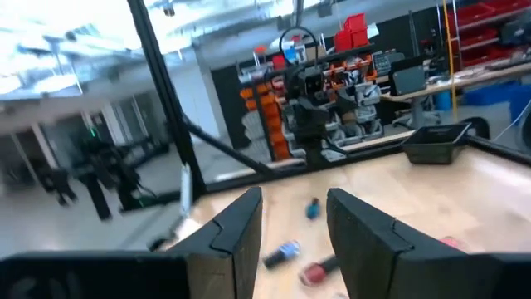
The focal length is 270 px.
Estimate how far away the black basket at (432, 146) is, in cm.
55.7
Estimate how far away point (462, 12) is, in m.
2.949
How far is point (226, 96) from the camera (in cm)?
354.5
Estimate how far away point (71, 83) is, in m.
3.578
